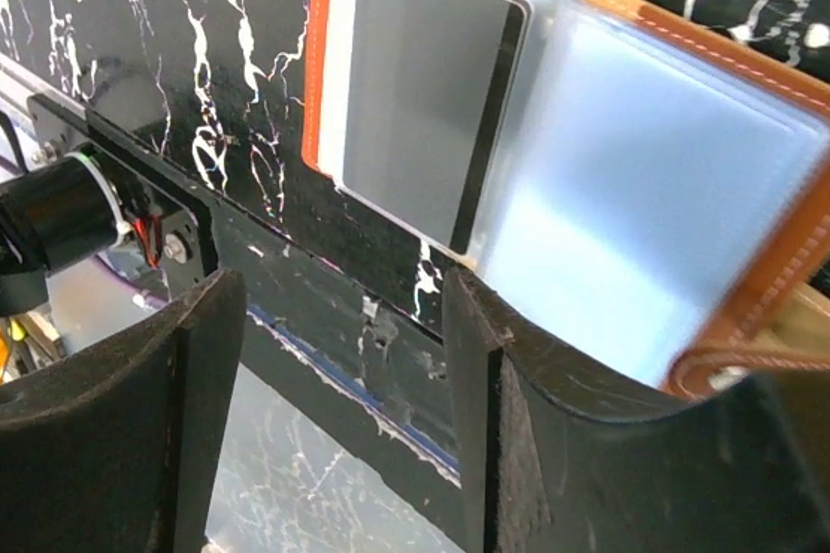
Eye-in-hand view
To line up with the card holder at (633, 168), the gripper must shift right.
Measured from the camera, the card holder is 15 cm away.
